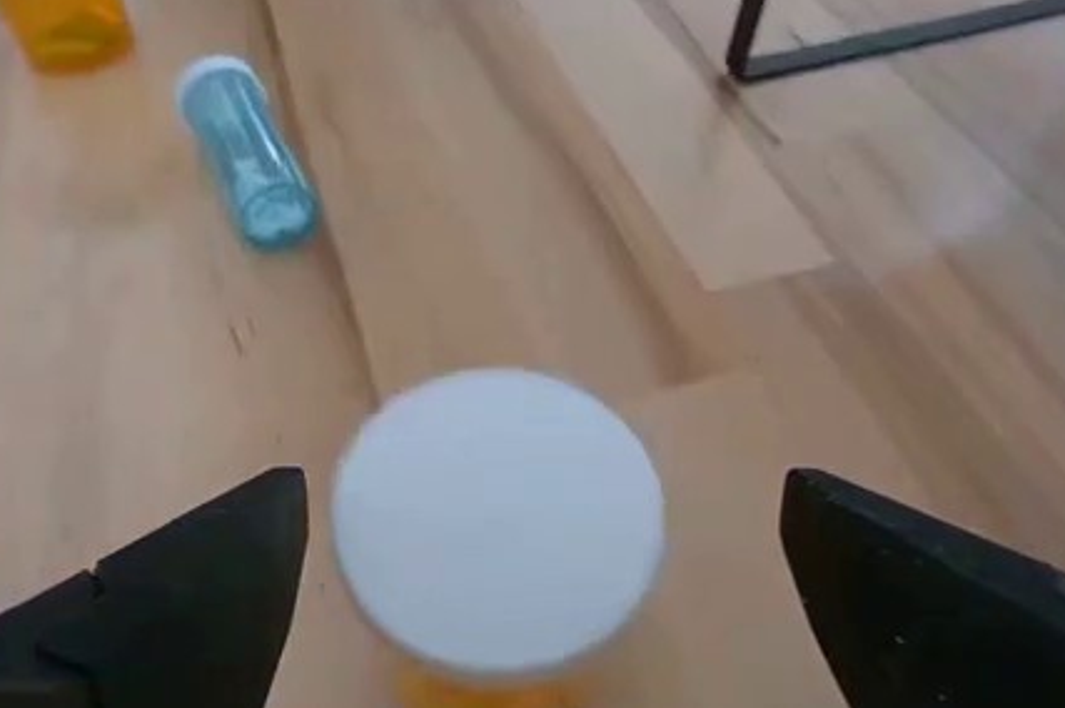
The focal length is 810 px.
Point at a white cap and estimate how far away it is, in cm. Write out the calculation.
Pixel: (497, 487)
Endpoints: (335, 526), (662, 526)
Size in the image = 662 - 335 = 327 px
True size: about 4.2 cm
Distance = focal length * true size / size in the image = 810 * 4.2 / 327 = 10.4 cm
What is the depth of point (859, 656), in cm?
8.8
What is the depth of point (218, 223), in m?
0.236
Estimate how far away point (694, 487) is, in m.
0.183
